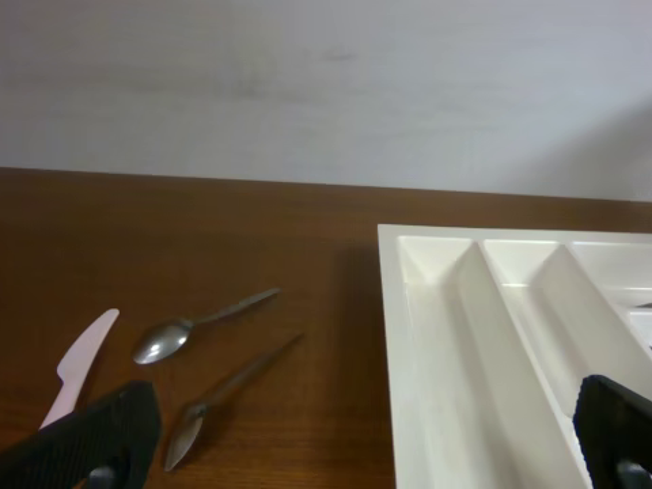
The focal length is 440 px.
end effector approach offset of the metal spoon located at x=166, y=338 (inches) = 7.5
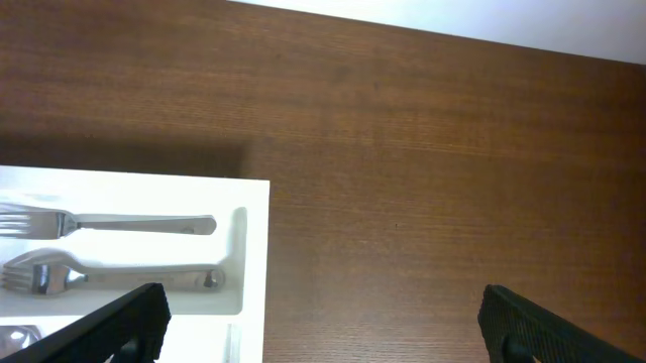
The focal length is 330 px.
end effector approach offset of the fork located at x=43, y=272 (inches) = 6.2
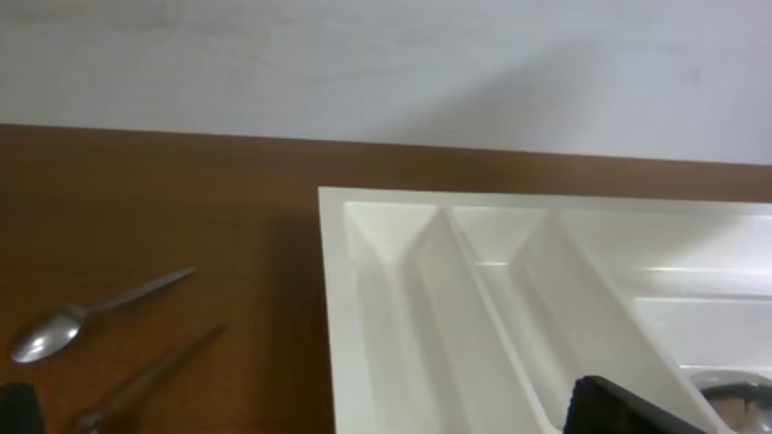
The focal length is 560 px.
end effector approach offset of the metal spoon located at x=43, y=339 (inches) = 7.3
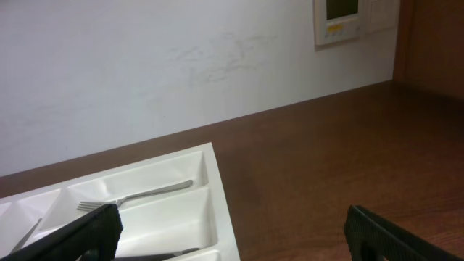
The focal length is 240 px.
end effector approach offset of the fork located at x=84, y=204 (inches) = 9.7
